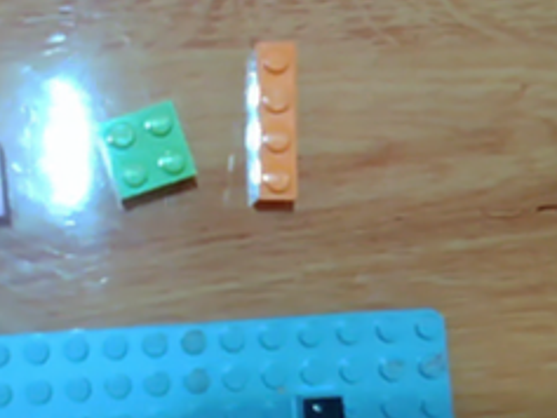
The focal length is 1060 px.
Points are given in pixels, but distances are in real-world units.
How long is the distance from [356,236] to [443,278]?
20mm

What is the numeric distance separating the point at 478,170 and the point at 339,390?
2.16 inches

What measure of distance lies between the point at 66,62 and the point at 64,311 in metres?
0.052

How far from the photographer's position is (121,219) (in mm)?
217

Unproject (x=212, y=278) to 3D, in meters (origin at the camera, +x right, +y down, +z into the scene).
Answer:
(-0.013, 0.014, 0.218)

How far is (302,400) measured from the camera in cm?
20.9

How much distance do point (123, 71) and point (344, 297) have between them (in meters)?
0.065

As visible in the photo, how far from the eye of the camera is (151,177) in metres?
0.210

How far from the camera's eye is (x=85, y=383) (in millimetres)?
210

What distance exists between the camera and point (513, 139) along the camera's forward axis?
22.9 centimetres

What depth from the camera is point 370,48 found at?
8.94 inches

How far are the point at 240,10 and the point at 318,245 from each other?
52mm

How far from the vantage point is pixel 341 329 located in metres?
0.216

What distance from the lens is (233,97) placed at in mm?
222

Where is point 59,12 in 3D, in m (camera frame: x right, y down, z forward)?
(-0.045, -0.041, 0.219)

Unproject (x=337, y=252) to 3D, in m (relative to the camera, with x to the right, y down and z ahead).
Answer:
(0.012, 0.009, 0.222)

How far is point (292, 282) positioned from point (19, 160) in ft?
0.202

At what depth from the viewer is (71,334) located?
21.1cm
